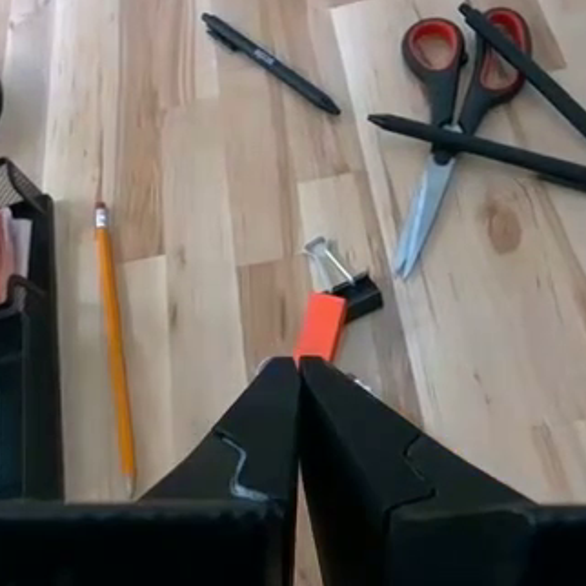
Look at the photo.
Operator: Left or right: where is the pencil near (110, 295) relative to the jaws?
Robot: left
Operator: Work out how much the end effector should move sideways and vertically to point at the scissors. No need to be exact.
Robot: right: 140 mm, up: 50 mm
Operator: Along the viewing direction, how far away is the pencil near (110, 295)? No need to be exact.
Robot: 367 mm
